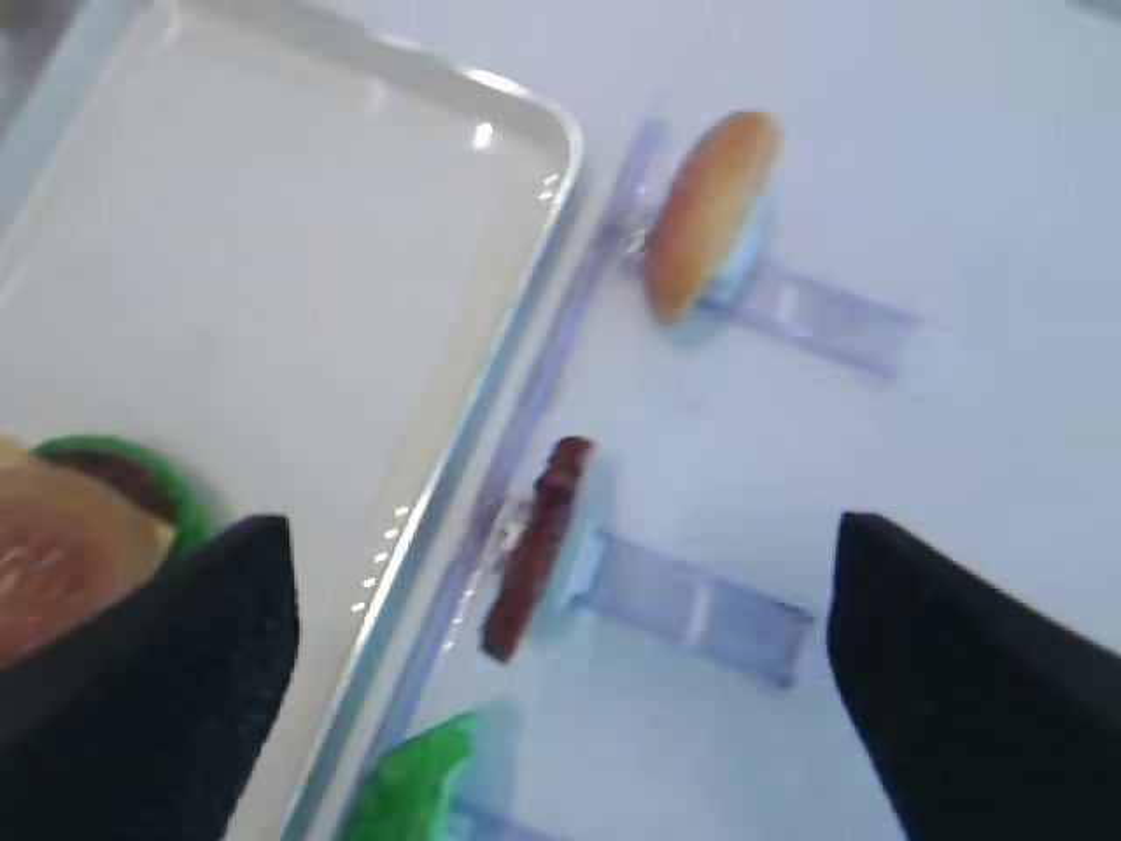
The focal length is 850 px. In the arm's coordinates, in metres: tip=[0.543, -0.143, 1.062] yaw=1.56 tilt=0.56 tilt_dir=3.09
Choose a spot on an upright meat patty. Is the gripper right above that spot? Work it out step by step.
Upright meat patty: at (540, 542)
Spot straight below the gripper: (547, 555)
Gap right in the picture ≈ -0.002 m
Gap up in the picture ≈ 0.005 m
Picture right, in the arm's axes = (cos(yaw), sin(yaw)) = (cos(1.56), sin(1.56)) = (0.011, 1.000)
Picture up, in the arm's axes = (-sin(yaw), cos(yaw)) = (-1.000, 0.011)
Move = gap right * picture right + gap up * picture up = -0.002 * (0.011, 1.000) + 0.005 * (-1.000, 0.011) = (-0.005, -0.002) m
Goal = tip + move = (0.543, -0.143) + (-0.005, -0.002) = (0.538, -0.145) m
Length of the move = sqrt((-0.005)^2 + (-0.002)^2) = 0.005 m
Lined up (within 0.02 m)? 0.005 < 0.02, so yes
